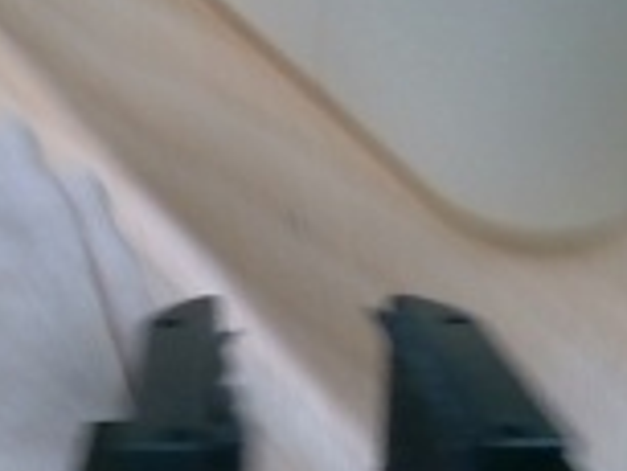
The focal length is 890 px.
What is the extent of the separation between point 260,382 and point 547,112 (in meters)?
0.060

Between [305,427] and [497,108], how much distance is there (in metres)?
0.058

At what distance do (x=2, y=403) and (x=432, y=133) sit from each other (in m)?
0.088

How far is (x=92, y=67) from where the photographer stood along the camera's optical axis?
0.183 meters

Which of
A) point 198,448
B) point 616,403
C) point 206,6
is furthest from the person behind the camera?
point 206,6

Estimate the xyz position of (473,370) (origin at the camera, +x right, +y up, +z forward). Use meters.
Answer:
(0.015, -0.013, 0.087)

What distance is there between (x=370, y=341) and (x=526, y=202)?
3.4 cm

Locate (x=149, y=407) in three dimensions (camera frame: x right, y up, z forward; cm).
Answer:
(-1.4, -1.5, 7.6)

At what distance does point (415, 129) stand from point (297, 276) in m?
0.032

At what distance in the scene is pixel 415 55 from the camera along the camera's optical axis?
0.478ft

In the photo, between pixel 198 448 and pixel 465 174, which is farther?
pixel 465 174

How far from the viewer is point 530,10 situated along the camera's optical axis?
0.122 metres

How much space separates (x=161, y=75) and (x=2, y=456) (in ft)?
0.350

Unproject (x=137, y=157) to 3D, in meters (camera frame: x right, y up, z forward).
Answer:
(-0.034, 0.015, 0.170)

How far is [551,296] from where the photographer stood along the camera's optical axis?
15.9 cm

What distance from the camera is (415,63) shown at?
146 millimetres

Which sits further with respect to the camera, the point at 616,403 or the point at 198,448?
the point at 616,403

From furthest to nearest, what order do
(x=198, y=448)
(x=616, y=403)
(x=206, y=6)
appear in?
(x=206, y=6)
(x=616, y=403)
(x=198, y=448)

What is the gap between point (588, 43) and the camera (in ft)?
0.400

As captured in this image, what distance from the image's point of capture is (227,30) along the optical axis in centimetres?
19.1

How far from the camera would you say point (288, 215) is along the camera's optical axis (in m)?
0.165

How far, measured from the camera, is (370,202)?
0.168 metres
